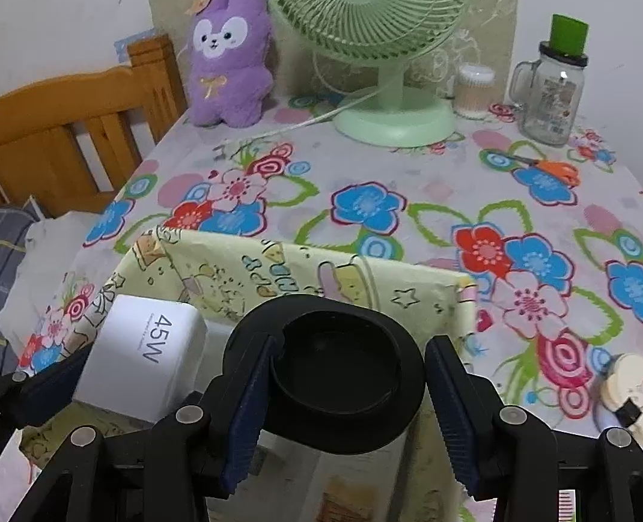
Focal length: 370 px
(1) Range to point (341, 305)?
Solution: Approx. 13.1 centimetres
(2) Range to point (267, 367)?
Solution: Approx. 11.0 centimetres
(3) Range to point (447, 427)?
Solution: Approx. 8.7 centimetres
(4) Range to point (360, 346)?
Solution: Approx. 12.2 centimetres
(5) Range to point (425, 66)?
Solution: Approx. 51.7 centimetres
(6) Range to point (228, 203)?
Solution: Approx. 38.7 centimetres
